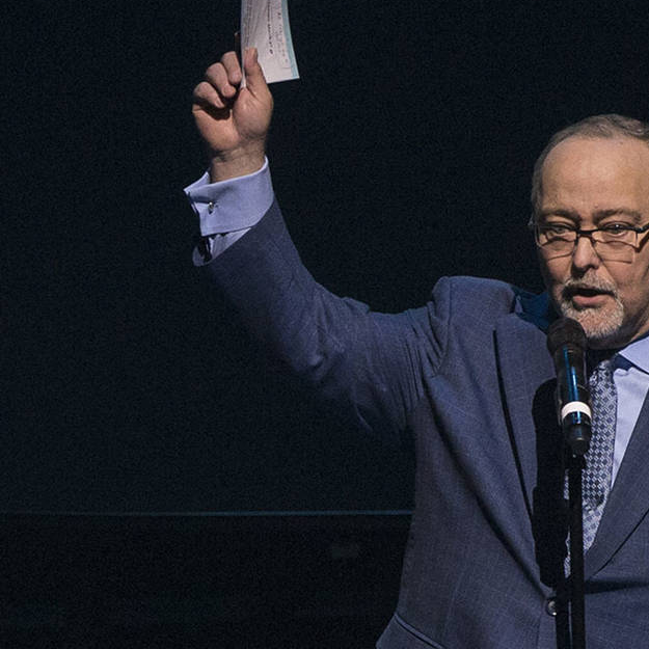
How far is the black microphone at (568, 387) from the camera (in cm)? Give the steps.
Edges: (565, 318), (576, 456)
Physical size parallel to the image plane ≈ 14.9 cm
Size in pixels = √((576 - 565)² + (456 - 318)²) = 138 px
Focal length ≈ 11730 px
Distance = focal length · physical size / size in pixels = 11730 · 14.9 / 138 = 1266.5 cm
